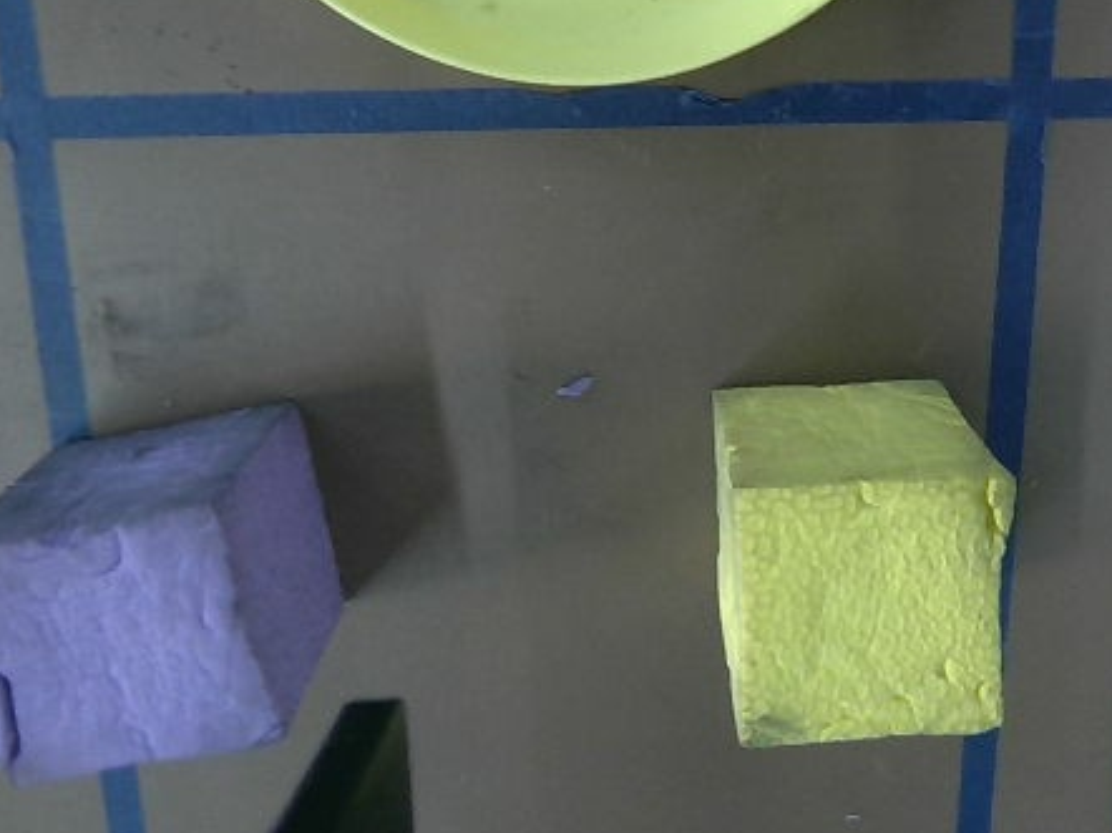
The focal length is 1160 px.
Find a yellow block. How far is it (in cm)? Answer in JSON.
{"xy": [861, 562], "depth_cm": 24.2}
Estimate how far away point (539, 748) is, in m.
0.320
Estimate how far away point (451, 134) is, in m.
0.276
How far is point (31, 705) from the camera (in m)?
0.244
